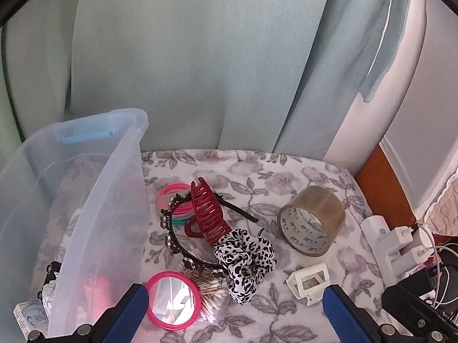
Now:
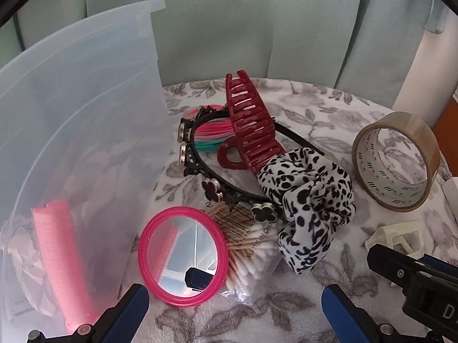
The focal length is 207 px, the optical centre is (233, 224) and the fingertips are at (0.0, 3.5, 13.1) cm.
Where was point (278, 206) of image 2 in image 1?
[226, 270]
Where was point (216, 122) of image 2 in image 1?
[182, 205]
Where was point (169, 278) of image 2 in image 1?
[165, 315]
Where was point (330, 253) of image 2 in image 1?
[261, 290]
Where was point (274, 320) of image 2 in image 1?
[231, 332]
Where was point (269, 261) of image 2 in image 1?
[223, 299]
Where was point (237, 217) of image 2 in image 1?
[203, 276]
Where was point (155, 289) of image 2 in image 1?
[157, 322]
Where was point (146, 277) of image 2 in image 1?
[151, 315]
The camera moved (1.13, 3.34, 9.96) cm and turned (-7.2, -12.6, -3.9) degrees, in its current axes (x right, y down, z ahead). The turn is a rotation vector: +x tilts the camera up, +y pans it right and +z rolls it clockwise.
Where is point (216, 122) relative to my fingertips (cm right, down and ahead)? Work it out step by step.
Match in image 1: (182, 205)
Lens distortion: too large to triangulate
Estimated depth ~ 20.0 cm
Right of the camera ~ -1.9 cm
Down from the camera ~ -10.8 cm
Offset = (right, down, depth) - fingertips = (-1.9, -10.8, 20.0) - (0.0, 3.5, 13.1) = (-1.9, -14.3, 6.9) cm
Between the fingers? no
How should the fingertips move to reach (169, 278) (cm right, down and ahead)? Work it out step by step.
Match in image 1: (165, 315)
Lens distortion: too large to triangulate
Estimated depth ~ 14.2 cm
Right of the camera ~ -4.7 cm
Down from the camera ~ 4.0 cm
Offset = (right, down, depth) - fingertips = (-4.7, 4.0, 14.2) - (0.0, 3.5, 13.1) = (-4.7, 0.5, 1.1) cm
Between the fingers? maybe
